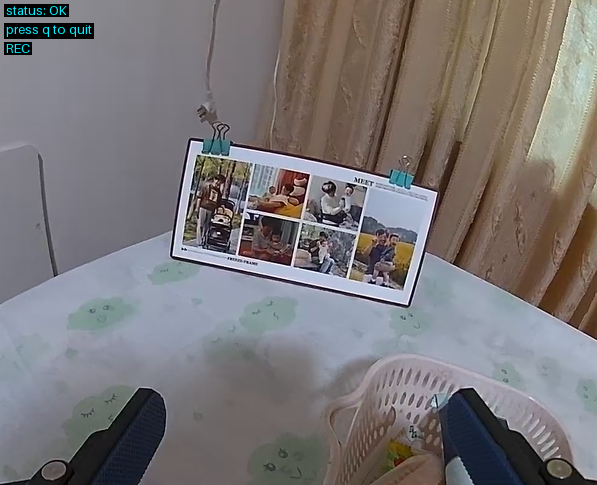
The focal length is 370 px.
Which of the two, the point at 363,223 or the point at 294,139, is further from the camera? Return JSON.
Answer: {"answer": "point at 294,139"}
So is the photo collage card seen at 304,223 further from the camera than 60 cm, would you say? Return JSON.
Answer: {"answer": false}
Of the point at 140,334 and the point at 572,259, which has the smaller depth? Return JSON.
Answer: {"answer": "point at 140,334"}
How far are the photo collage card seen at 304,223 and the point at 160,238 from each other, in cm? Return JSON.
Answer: {"answer_cm": 18.9}
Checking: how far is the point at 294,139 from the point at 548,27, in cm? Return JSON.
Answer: {"answer_cm": 80.3}
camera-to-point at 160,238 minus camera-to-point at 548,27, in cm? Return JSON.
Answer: {"answer_cm": -11.6}
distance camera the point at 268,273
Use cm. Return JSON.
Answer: {"answer_cm": 42.0}
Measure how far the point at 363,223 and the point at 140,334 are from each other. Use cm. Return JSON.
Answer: {"answer_cm": 26.0}
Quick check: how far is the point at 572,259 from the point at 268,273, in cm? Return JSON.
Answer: {"answer_cm": 75.1}
